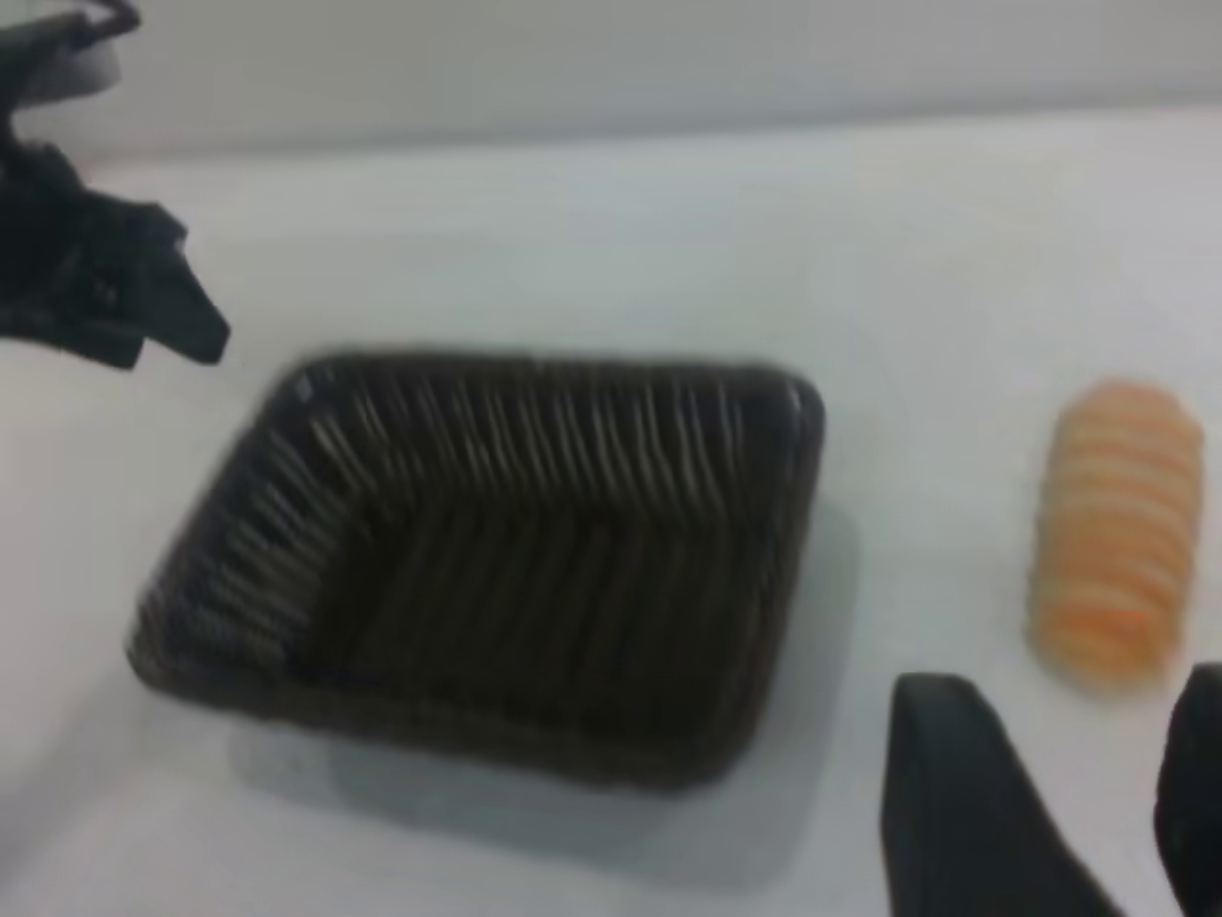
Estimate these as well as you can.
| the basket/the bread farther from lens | The basket |
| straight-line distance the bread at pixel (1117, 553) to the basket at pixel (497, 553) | 29.8 cm |
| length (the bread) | 14.3 cm |
